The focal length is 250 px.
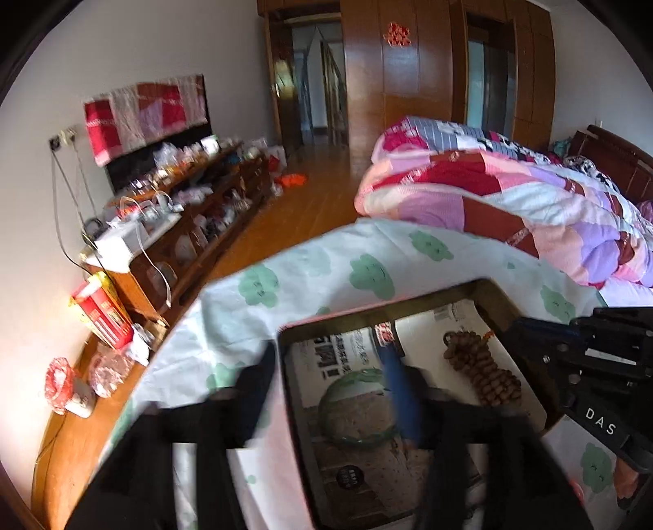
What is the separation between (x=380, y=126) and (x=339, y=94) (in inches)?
56.76

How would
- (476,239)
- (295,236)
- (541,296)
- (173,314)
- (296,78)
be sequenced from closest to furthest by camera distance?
1. (541,296)
2. (476,239)
3. (173,314)
4. (295,236)
5. (296,78)

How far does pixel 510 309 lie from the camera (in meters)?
0.17

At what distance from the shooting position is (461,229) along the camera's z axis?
43.3 centimetres

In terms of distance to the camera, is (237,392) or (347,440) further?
(347,440)

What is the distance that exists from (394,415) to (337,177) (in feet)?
7.65

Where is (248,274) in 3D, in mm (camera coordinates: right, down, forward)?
(-90, -7, 270)

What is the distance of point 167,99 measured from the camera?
909 mm

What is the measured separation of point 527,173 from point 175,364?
928 mm

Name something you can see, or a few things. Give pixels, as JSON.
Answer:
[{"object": "bead strand", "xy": [480, 371]}, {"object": "bangle", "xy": [359, 407]}]

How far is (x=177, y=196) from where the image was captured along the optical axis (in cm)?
102.7

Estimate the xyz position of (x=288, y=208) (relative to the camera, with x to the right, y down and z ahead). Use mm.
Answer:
(-292, -522, 1744)

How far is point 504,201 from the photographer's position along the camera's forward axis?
20.80 inches

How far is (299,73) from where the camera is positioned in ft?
9.30

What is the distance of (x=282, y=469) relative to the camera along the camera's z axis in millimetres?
133

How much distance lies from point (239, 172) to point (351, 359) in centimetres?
154.2

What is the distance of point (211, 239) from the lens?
1.28 meters
